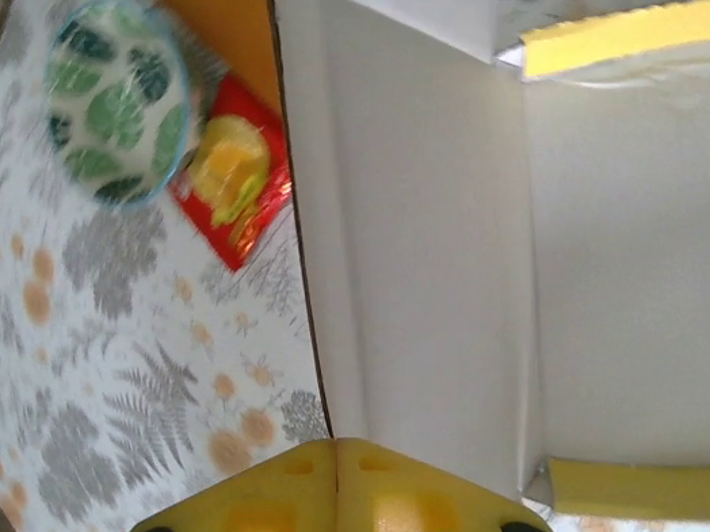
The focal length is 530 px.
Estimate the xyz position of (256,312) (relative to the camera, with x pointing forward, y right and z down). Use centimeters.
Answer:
(36.3, -6.8, 3.2)

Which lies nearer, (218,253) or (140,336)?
(218,253)

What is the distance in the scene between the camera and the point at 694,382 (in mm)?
241

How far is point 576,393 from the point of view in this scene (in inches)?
10.10

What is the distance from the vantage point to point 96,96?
352mm

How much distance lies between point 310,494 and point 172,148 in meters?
0.322

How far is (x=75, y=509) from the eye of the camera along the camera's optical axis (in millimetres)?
514

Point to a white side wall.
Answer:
(435, 214)

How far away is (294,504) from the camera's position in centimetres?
7.0

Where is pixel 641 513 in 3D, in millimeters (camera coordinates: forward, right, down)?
(237, 126, 109)

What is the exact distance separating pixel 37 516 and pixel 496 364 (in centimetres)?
56.1

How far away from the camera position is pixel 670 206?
232mm

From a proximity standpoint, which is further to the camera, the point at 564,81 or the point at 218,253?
the point at 218,253

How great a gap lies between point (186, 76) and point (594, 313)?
24.8 centimetres

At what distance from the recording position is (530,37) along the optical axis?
0.730ft

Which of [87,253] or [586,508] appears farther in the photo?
[87,253]

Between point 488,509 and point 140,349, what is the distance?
0.407m

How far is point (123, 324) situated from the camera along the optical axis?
42.6 centimetres
